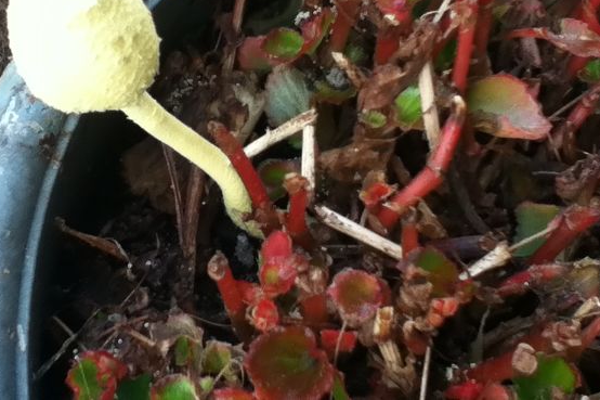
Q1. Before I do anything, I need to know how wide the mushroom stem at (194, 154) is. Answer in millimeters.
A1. 8

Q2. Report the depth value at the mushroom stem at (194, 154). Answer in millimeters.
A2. 347

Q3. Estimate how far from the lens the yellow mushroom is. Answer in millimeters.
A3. 292

